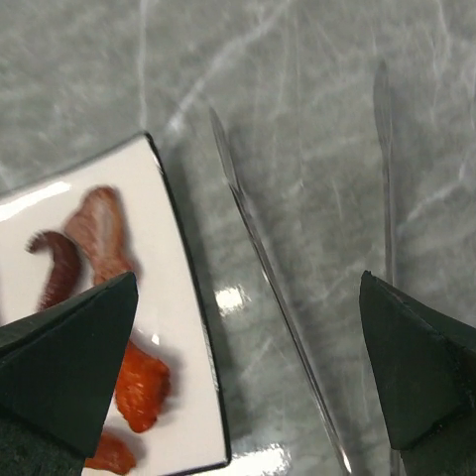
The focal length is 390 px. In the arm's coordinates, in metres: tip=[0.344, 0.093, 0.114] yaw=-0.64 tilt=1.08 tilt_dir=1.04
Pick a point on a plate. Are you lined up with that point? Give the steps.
Plate: at (186, 441)
Spot straight below the gripper: (288, 295)
Gap right in the picture ≈ -0.057 m
Gap up in the picture ≈ -0.086 m
Picture right, in the arm's axes = (cos(yaw), sin(yaw)) = (cos(-0.64), sin(-0.64)) = (0.802, -0.597)
Picture up, in the arm's axes = (-sin(yaw), cos(yaw)) = (0.597, 0.802)
Move = gap right × picture right + gap up × picture up = -0.057 × (0.802, -0.597) + (-0.086) × (0.597, 0.802) = (-0.097, -0.035) m
New position = tip + move = (0.344, 0.093) + (-0.097, -0.035) = (0.247, 0.058) m
Length of the move = √((-0.097)² + (-0.035)²) = 0.103 m
Lined up (within 0.02 m)? 0.103 ≥ 0.02, so no
